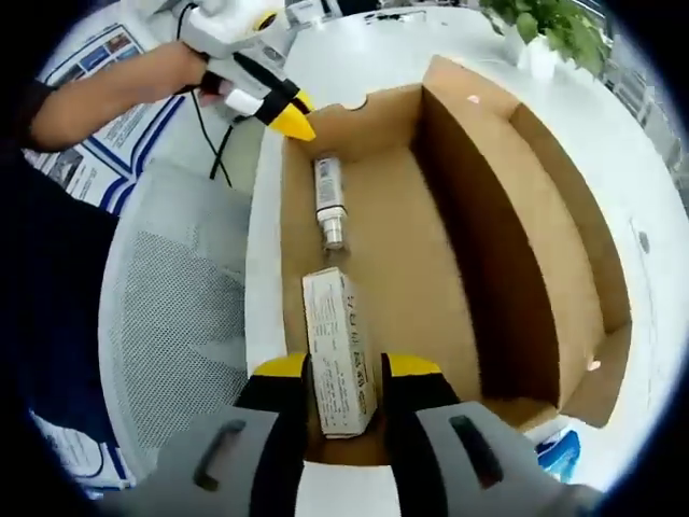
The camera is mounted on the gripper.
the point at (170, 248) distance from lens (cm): 22
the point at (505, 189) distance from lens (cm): 11
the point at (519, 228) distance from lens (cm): 11
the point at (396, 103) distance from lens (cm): 19
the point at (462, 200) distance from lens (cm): 18
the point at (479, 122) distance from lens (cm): 16
